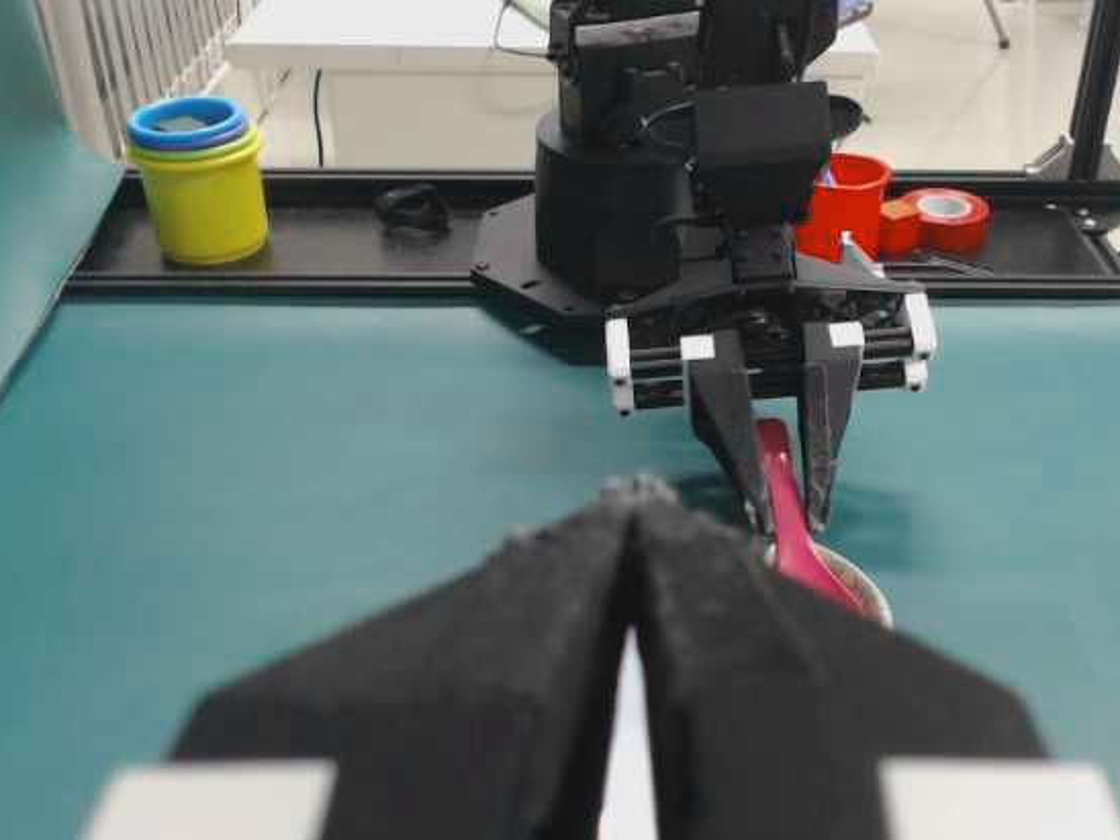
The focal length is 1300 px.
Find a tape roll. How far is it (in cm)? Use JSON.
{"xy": [947, 211], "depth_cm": 87.2}
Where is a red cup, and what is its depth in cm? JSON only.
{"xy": [851, 199], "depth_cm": 81.0}
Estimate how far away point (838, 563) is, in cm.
53.6
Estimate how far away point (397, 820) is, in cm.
6.1
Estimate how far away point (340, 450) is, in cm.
66.4
